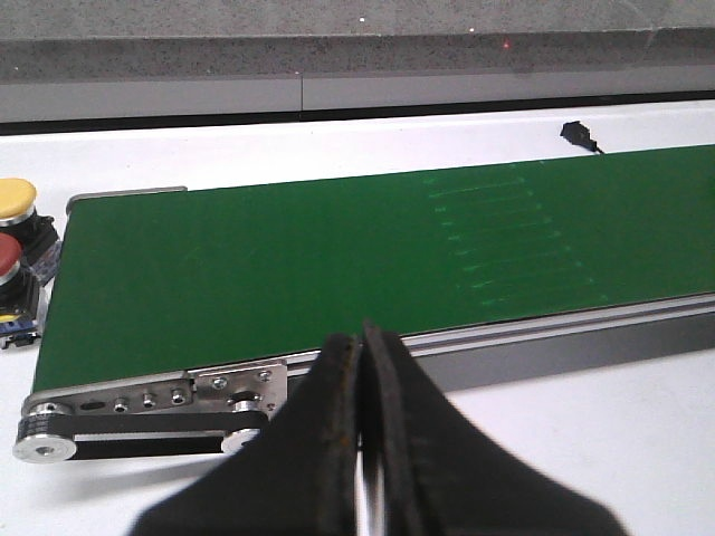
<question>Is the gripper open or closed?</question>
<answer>It looks closed.</answer>
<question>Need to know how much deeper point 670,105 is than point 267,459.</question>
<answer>The camera's distance to point 670,105 is greater than its distance to point 267,459 by 60.2 centimeters.</answer>
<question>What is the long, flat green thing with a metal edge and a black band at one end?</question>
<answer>It looks like a small conveyor belt.</answer>
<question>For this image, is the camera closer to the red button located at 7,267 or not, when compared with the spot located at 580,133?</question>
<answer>yes</answer>
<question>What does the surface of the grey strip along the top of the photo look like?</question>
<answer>Finely speckled grey</answer>
